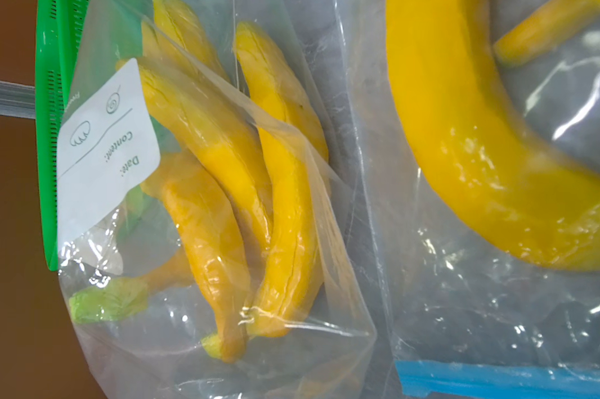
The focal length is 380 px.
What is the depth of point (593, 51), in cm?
11.7
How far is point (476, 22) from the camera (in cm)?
12.9
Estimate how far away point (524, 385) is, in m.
0.13
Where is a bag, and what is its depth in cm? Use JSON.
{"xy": [205, 208], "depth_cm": 17.6}
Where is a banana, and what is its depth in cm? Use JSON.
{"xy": [565, 220], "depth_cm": 10.8}
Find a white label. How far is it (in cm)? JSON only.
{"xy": [107, 142], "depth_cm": 18.1}
